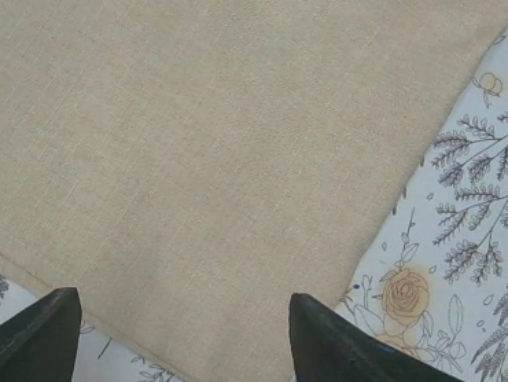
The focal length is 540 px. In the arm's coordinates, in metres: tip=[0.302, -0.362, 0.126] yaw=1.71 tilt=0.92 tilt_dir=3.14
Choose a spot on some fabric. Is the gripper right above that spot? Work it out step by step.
Fabric: pixel (135, 106)
Going straight down, the gripper lands at: (144, 283)
Error right in the image ≈ -0.006 m
Error up in the image ≈ 0.082 m
Image right, in the arm's axes = (cos(yaw), sin(yaw)) = (cos(1.71), sin(1.71)) = (-0.139, 0.990)
Image up, in the arm's axes = (-sin(yaw), cos(yaw)) = (-0.990, -0.139)
Move = error right × image right + error up × image up = -0.006 × (-0.139, 0.990) + 0.082 × (-0.990, -0.139) = (-0.080, -0.017) m
Target = tip + move = (0.302, -0.362) + (-0.080, -0.017) = (0.222, -0.379) m
Distance to move = √((-0.080)² + (-0.017)²) = 0.082 m
Lined up (within 0.02 m)? 0.082 ≥ 0.02, so no
